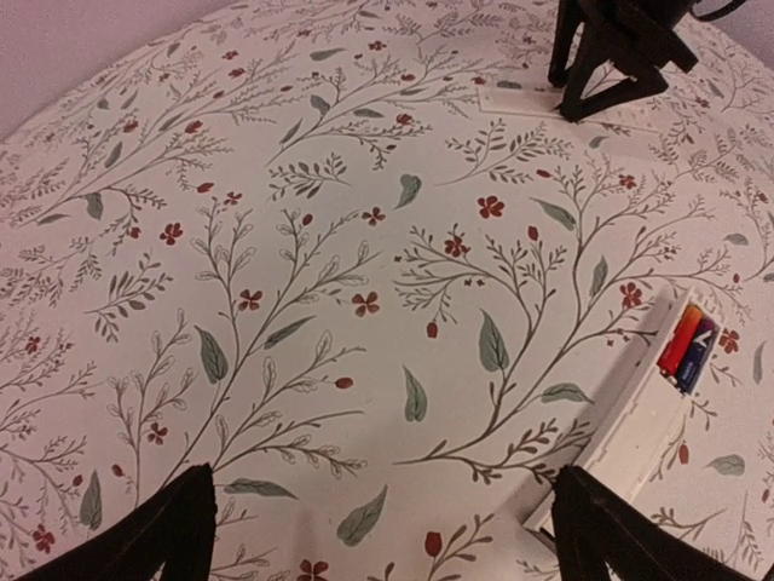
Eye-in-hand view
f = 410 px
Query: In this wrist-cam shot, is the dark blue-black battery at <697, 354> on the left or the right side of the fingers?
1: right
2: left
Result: 1
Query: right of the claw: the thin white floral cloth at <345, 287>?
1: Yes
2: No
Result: 2
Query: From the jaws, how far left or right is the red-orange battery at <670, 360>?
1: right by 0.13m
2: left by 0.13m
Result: 1
